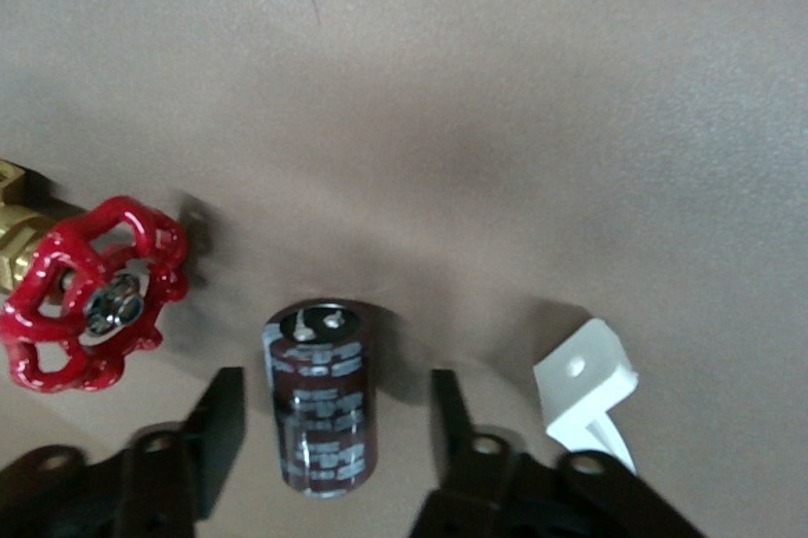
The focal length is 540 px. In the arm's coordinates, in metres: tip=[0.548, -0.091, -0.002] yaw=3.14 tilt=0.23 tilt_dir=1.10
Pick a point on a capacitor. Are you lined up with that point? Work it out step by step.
Capacitor: at (320, 412)
Spot straight below the gripper: (335, 414)
Gap right in the image ≈ 0.001 m
Gap up in the image ≈ 0.018 m
Image right, in the arm's axes = (cos(yaw), sin(yaw)) = (cos(3.14), sin(3.14)) = (-1.000, 0.002)
Image up, in the arm's axes = (-sin(yaw), cos(yaw)) = (-0.002, -1.000)
Move = gap right * image right + gap up * image up = 0.001 * (-1.000, 0.002) + 0.018 * (-0.002, -1.000) = (-0.001, -0.018) m
New position = tip + move = (0.548, -0.091) + (-0.001, -0.018) = (0.547, -0.109) m
Length of the move = sqrt((-0.001)^2 + (-0.018)^2) = 0.018 m
Lined up (within 0.02 m)? 0.018 < 0.02, so yes
